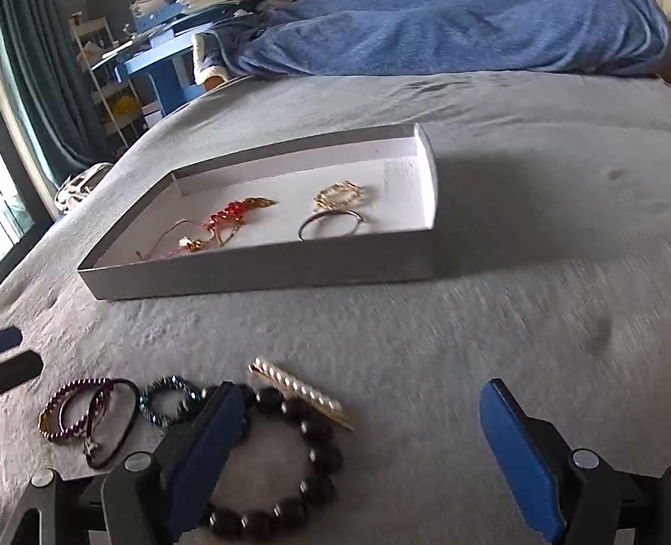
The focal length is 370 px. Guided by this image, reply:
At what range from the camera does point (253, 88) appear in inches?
36.25

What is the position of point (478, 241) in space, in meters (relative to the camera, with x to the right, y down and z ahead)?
(0.096, -0.022, 0.234)

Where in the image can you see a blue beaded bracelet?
(169,400)

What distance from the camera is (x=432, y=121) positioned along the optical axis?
1.467 ft

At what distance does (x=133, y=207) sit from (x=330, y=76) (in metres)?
0.765

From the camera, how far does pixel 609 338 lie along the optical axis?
5.92 inches

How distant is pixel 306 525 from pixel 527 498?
9.1 cm

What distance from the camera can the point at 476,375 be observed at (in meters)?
0.158

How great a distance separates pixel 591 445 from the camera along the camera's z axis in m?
0.113

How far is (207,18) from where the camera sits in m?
1.157

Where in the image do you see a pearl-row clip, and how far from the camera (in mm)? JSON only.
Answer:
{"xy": [297, 389], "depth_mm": 172}

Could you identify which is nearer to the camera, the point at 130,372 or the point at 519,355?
the point at 519,355

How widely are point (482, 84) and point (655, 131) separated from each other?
329 mm

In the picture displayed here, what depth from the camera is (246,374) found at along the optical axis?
189 millimetres

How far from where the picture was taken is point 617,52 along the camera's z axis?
0.557m

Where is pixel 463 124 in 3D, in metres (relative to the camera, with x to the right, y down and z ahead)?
(0.160, -0.192, 0.424)

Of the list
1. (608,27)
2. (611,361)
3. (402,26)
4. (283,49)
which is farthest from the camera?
(283,49)

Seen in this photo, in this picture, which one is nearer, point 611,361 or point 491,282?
point 611,361

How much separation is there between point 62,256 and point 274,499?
438 millimetres

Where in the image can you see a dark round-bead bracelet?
(297,469)
